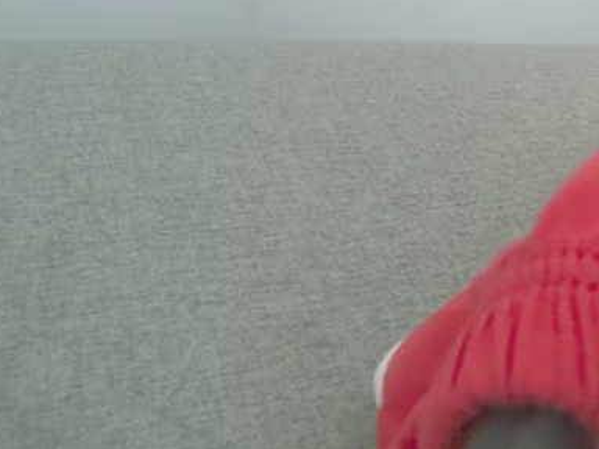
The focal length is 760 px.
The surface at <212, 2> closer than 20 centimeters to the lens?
No
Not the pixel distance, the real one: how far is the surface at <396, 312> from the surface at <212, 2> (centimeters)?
34 centimeters
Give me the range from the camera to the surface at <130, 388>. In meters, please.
0.17 meters
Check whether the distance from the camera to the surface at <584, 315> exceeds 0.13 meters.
No
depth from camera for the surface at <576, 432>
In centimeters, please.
7 centimeters
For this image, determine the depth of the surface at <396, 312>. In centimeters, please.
19 centimeters
